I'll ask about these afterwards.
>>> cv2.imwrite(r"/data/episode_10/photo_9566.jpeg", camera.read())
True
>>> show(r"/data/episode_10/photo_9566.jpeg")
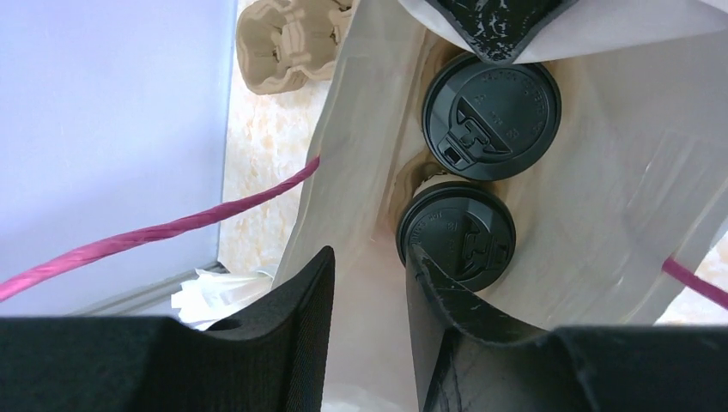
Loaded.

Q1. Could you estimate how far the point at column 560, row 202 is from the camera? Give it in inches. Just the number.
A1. 11.5

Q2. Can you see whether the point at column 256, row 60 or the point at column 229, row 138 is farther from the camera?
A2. point at column 229, row 138

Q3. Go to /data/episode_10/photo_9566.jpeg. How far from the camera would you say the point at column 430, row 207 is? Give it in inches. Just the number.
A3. 10.8

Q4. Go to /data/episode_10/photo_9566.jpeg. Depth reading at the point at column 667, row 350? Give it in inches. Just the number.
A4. 1.2

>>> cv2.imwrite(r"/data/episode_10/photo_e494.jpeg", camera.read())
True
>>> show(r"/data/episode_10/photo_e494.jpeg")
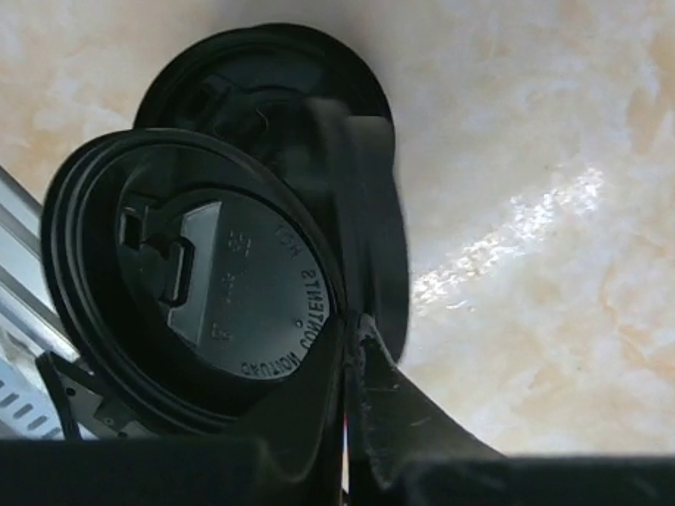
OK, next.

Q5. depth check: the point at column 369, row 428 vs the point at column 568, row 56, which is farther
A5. point at column 568, row 56

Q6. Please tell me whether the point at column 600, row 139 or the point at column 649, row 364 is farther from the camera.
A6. point at column 649, row 364

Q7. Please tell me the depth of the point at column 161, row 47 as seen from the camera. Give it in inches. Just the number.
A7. 10.8

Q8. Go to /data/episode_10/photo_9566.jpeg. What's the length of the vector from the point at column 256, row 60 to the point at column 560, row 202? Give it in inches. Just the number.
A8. 16.0

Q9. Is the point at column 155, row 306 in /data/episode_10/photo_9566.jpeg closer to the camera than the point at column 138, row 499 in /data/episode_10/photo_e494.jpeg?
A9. nope

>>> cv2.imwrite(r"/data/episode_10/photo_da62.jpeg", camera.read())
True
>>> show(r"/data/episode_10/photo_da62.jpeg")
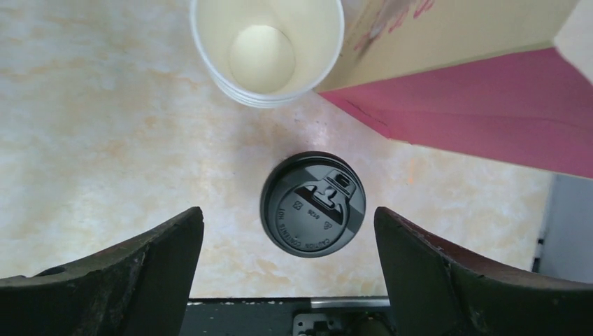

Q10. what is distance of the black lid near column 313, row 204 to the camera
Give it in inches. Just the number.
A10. 9.5

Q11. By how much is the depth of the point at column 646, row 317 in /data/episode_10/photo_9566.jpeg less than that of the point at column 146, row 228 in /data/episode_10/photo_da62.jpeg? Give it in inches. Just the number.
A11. 3.7

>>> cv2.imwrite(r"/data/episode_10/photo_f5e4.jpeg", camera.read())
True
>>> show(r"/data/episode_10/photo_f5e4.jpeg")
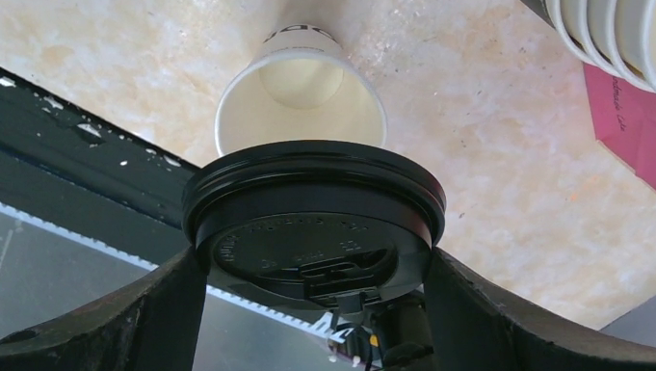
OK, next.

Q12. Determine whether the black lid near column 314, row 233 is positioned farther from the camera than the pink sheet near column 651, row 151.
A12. nope

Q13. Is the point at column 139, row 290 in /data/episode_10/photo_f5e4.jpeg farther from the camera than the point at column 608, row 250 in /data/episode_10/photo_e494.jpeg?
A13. nope

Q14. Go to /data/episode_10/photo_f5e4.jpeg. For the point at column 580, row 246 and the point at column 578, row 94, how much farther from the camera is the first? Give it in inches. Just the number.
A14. 3.8

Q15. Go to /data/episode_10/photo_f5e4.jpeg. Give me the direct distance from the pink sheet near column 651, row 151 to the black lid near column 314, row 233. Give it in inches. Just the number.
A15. 11.2

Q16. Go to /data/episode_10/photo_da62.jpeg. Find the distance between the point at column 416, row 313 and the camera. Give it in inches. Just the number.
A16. 3.9

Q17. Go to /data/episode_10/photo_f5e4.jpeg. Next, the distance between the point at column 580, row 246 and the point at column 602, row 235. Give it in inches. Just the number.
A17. 0.9

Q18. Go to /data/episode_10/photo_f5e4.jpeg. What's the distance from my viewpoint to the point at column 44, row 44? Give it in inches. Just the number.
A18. 11.3

